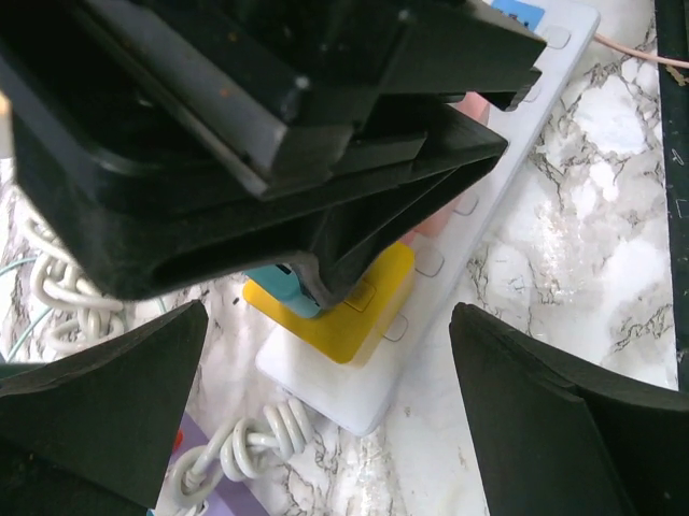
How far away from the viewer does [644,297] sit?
24.9 centimetres

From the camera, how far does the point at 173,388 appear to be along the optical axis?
0.122 m

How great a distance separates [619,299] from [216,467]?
0.831 ft

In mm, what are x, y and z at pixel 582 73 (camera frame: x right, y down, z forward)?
(162, -131, 288)

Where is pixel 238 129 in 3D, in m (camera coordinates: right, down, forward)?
(-0.009, -0.011, 0.036)

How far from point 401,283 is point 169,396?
9.9 cm

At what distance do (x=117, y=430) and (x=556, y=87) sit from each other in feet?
0.959

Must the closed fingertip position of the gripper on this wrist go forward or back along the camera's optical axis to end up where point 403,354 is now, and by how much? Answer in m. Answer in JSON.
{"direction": "forward", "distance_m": 0.089}

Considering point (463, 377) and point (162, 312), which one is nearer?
point (463, 377)

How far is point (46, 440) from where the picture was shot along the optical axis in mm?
71

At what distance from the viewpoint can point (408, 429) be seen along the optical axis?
257 millimetres

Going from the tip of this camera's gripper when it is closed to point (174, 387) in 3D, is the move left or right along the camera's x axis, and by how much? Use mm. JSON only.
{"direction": "left", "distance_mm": 44}

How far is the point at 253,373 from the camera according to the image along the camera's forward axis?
284 millimetres

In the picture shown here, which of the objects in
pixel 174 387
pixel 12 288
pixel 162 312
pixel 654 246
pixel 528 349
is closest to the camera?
pixel 528 349

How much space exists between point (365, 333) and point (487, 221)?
124 millimetres

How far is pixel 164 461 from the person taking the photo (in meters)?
0.116

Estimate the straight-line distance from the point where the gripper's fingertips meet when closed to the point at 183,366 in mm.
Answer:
50

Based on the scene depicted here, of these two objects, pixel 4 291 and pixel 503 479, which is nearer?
pixel 503 479

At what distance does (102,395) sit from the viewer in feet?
0.284

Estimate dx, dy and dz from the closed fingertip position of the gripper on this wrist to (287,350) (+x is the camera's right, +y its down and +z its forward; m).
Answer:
(-0.030, 0.035, 0.108)

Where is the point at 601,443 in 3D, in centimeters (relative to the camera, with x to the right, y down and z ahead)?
(3.8, 2.7, 6.3)

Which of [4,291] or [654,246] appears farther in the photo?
[4,291]

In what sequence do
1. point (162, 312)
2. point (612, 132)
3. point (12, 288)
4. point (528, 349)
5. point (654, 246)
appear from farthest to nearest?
point (12, 288)
point (162, 312)
point (612, 132)
point (654, 246)
point (528, 349)

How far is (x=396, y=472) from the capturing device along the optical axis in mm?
253

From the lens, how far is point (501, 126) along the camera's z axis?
0.267 meters

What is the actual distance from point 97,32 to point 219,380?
0.276 meters

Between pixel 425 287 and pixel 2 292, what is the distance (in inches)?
13.44
